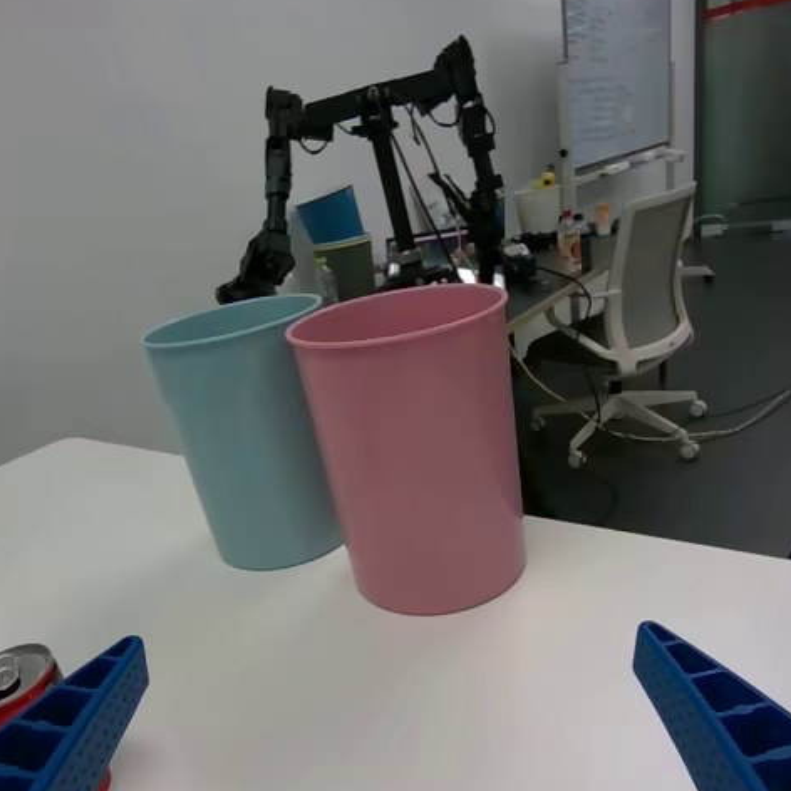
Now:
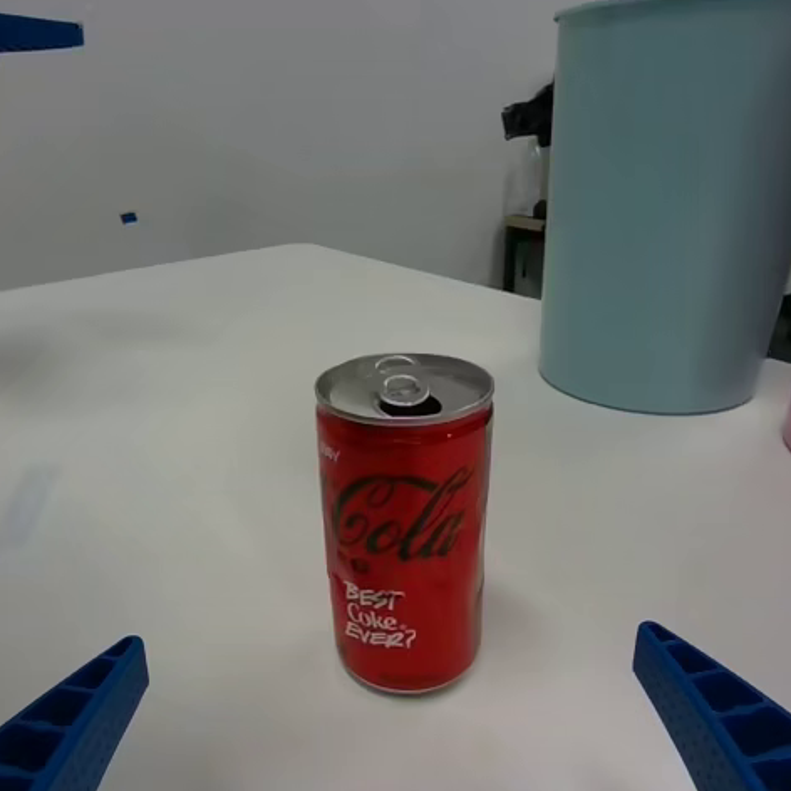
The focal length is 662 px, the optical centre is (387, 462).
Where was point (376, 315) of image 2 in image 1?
[112, 515]
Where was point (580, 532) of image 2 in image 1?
[198, 685]
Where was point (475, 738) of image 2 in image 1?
out of view
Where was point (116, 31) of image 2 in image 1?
out of view
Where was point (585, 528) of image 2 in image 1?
[202, 681]
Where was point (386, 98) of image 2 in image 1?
[138, 266]
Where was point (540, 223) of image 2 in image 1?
hidden
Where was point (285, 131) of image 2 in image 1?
[49, 318]
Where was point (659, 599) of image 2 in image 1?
[227, 722]
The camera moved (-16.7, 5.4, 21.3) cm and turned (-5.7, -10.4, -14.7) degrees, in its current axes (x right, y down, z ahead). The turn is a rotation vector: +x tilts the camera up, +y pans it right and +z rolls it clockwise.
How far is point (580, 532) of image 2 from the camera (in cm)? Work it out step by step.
Same point in image 1: (198, 685)
Lens distortion: small
Without the rotation = (198, 685) rotated by (5.7, 10.4, 14.7) degrees = (286, 571)
Parallax in x = 286 - 580 = -294 px
Pixels from centre = 286 - 387 = -101 px
Depth = (focal length * move right - pixels from centre * move ahead) / parallax = (662 * (-16.7) - (-101) * 21.3) / (-294) = (-11055.4 - (-2151.3)) / (-294) = -8904.1 / (-294) = 30.3 cm
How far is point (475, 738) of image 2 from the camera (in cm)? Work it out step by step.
Same point in image 1: out of view, so can't triangulate
Depth by eye: about 20.2 cm
